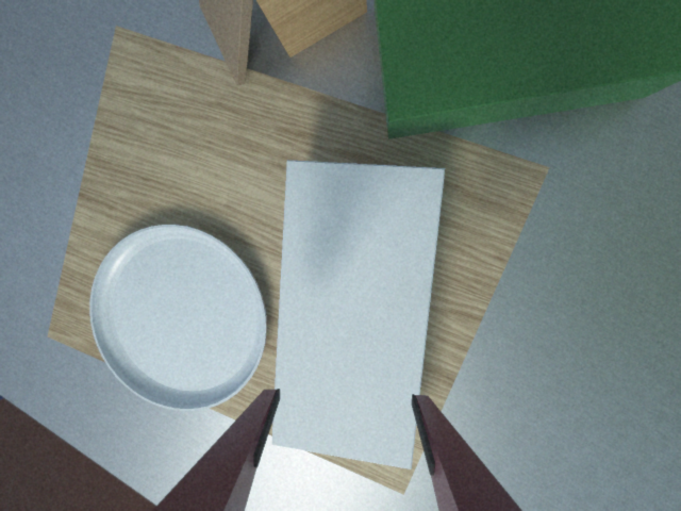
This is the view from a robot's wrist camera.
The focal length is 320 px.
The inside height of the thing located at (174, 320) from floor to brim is 1.0 cm.
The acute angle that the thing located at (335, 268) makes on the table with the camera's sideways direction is 86 degrees.
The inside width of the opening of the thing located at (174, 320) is 13.9 cm.
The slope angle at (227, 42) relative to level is 59 degrees.
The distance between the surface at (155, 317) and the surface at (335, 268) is 16.2 cm.
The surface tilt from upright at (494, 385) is 90 degrees.
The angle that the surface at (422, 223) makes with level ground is 0 degrees.
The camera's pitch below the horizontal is 80 degrees.
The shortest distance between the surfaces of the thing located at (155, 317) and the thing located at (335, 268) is 1.9 cm.
